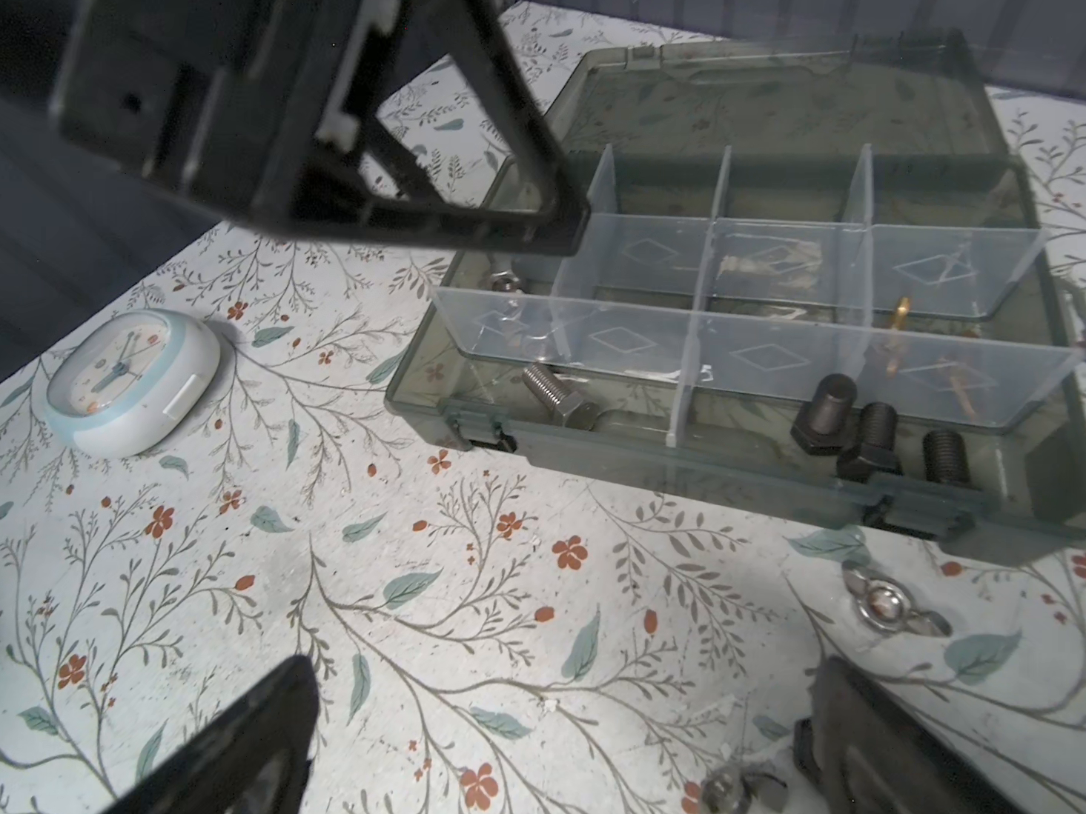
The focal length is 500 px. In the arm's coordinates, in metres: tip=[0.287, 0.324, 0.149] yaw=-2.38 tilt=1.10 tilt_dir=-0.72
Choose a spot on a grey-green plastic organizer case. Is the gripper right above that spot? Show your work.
Grey-green plastic organizer case: pixel (806, 183)
Spot straight below the gripper: (628, 743)
Offset right in the image ~ 0.123 m
Offset up in the image ~ 0.254 m
Image right, in the arm's axes = (cos(yaw), sin(yaw)) = (cos(-2.38), sin(-2.38)) = (-0.724, -0.690)
Image up, in the arm's axes = (-sin(yaw), cos(yaw)) = (0.690, -0.724)
Move = offset right * image right + offset up * image up = 0.123 * (-0.724, -0.690) + 0.254 * (0.690, -0.724) = (0.086, -0.269) m
Goal = tip + move = (0.287, 0.324) + (0.086, -0.269) = (0.373, 0.055) m
Distance to move = sqrt(0.086**2 + (-0.269)**2) = 0.282 m
Lined up (within 0.02 m)? 0.282 >= 0.02, so no
